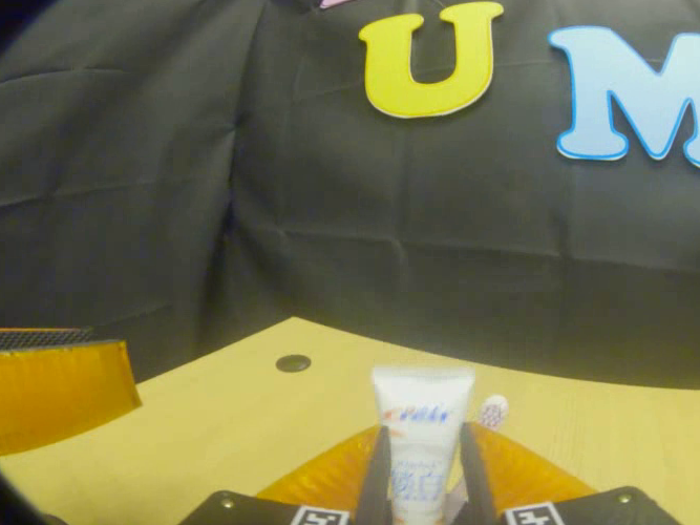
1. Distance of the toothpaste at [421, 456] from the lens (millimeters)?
117 mm
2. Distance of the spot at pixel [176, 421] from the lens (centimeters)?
31.0 cm
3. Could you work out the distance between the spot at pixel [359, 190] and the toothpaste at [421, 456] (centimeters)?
59.5 cm
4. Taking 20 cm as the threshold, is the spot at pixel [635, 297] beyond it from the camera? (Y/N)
Y
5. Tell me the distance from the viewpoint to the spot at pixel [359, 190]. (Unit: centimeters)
65.5 cm
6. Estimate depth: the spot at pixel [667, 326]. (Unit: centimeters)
32.0 cm
